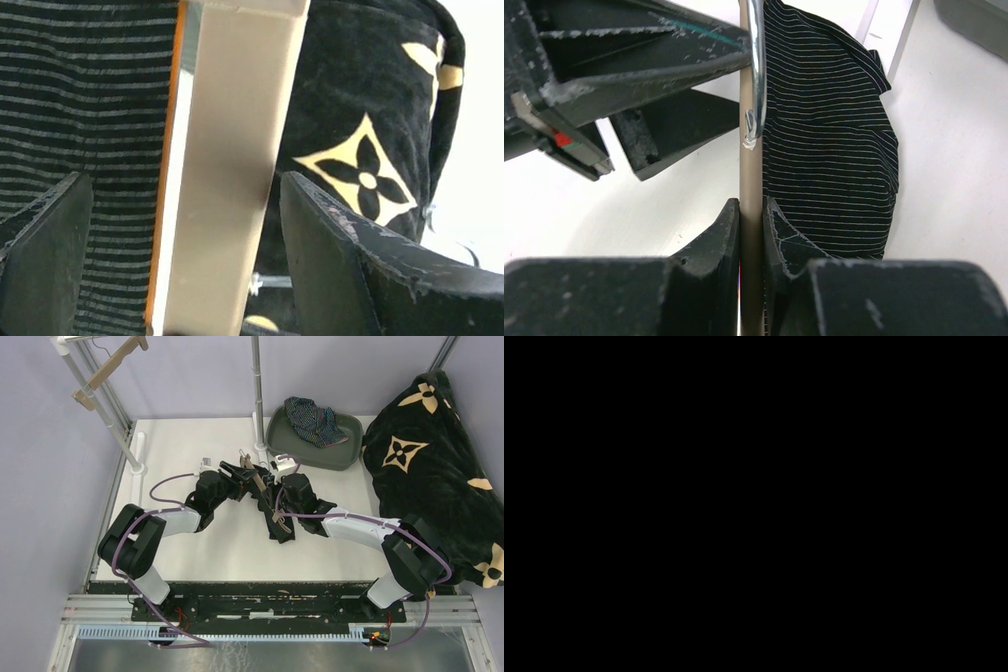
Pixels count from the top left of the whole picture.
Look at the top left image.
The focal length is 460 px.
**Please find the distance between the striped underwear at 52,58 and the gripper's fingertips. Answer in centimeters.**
5.8

